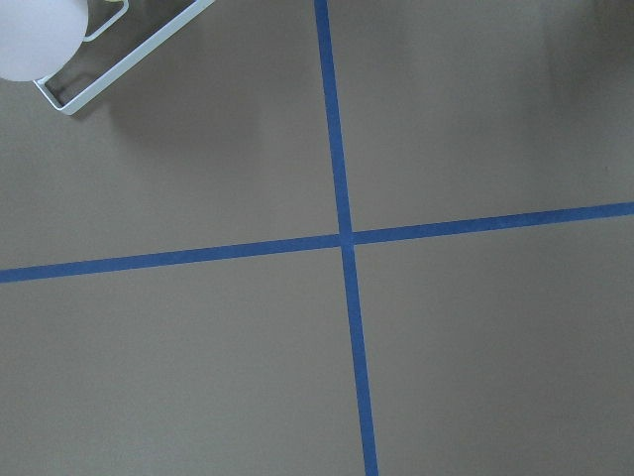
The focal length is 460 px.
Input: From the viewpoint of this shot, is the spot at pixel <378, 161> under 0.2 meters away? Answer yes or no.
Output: no
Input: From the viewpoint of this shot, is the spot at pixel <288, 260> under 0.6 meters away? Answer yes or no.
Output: yes
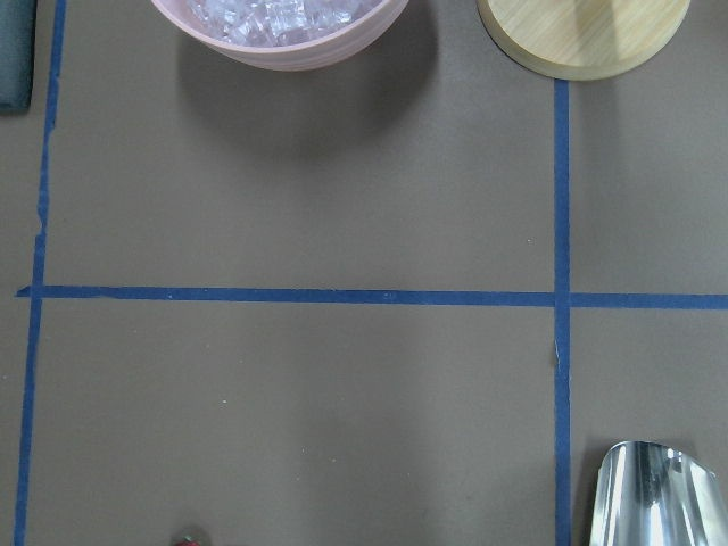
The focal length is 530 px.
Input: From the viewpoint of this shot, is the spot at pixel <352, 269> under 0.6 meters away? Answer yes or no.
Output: yes
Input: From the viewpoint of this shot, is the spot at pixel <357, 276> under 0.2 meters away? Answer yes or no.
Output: no
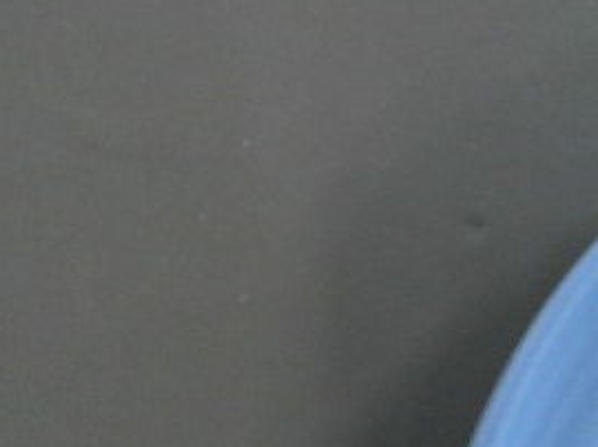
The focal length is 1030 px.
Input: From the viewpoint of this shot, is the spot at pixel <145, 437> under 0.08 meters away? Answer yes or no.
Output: no
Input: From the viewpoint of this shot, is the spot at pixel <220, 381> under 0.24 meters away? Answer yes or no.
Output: yes
